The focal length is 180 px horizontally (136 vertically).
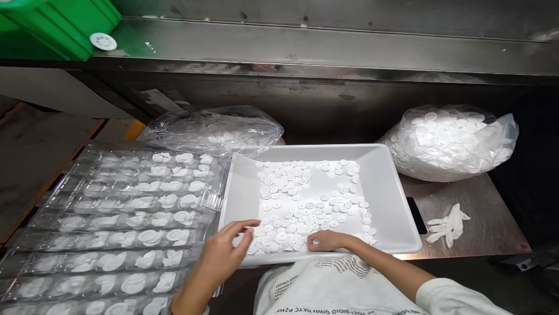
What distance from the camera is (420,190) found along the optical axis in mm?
507

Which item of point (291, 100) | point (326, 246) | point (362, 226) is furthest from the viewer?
point (291, 100)

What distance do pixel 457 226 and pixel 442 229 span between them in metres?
0.052

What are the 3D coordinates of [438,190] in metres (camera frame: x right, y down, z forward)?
(0.531, 0.142, 0.499)

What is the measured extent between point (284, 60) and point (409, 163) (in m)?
0.444

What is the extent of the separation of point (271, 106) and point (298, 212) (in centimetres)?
44.3

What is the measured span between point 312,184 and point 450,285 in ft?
1.391

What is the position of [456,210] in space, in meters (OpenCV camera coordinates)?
(0.546, 0.217, 0.438)

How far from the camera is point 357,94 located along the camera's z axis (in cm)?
51.2

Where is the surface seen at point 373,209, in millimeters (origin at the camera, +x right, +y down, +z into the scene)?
(273, 204, 473)

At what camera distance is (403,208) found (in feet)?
1.290

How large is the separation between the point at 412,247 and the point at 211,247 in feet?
1.370

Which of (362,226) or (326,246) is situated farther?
(362,226)

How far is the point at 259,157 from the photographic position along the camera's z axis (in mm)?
639

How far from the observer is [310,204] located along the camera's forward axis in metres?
0.527

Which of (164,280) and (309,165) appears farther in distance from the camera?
(309,165)

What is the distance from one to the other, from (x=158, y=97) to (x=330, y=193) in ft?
1.939

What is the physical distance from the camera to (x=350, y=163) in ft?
1.943

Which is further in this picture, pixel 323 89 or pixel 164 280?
pixel 323 89

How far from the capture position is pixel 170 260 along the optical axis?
0.386 meters

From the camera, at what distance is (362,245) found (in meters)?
0.318

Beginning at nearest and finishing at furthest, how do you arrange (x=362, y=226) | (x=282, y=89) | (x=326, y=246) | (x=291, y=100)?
1. (x=326, y=246)
2. (x=362, y=226)
3. (x=282, y=89)
4. (x=291, y=100)

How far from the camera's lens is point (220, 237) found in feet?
0.928
